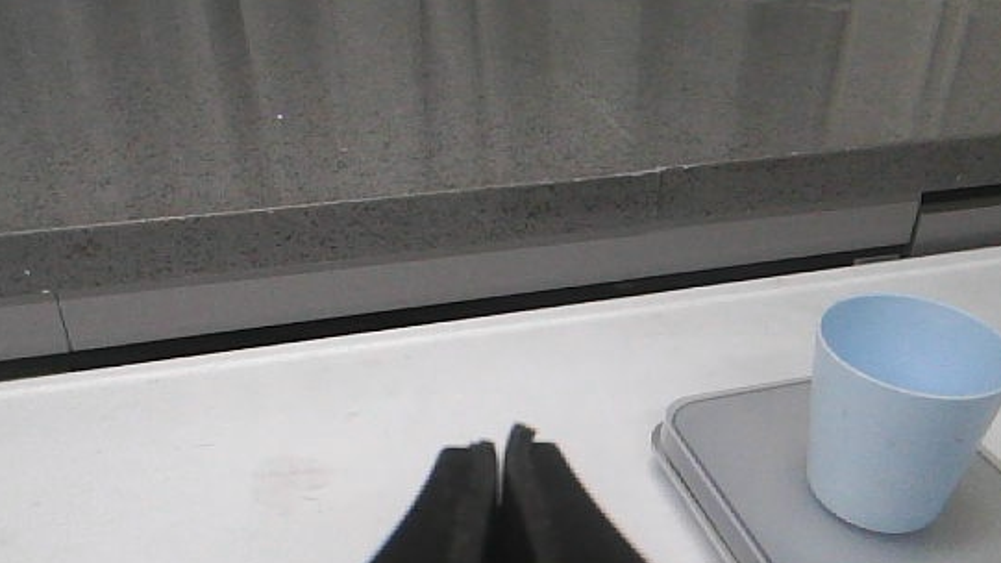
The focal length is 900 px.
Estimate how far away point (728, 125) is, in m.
0.654
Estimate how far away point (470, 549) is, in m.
0.092
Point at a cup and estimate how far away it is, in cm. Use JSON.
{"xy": [896, 419], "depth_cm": 35.2}
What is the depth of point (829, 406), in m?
0.377
